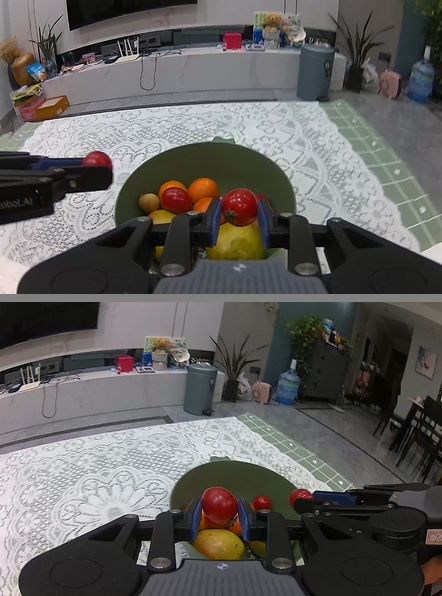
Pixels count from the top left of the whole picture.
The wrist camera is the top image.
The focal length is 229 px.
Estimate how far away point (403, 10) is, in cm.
150.3
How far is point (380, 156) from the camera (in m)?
0.412
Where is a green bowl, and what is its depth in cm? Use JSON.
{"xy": [274, 170], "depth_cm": 27.3}
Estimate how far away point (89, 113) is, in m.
1.552
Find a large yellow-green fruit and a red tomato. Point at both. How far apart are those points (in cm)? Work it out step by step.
Large yellow-green fruit: pixel (236, 242), depth ≈ 21.0 cm
Red tomato: pixel (239, 207), depth ≈ 14.2 cm
Offset across the image ≈ 5.3 cm
Depth offset = 21.0 - 14.2 = 6.8 cm
Distance = √(offset across the image² + depth offset²) = √(5.3² + 6.8²) = 8.6 cm
